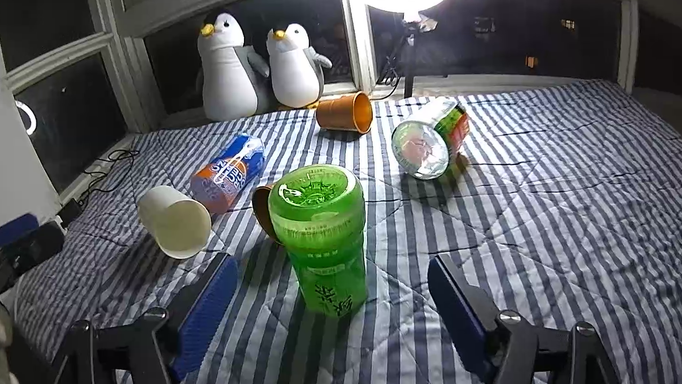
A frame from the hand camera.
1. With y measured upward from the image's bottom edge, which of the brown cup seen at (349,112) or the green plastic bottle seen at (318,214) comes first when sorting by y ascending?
the green plastic bottle
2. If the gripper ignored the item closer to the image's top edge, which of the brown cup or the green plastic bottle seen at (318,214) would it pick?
the green plastic bottle
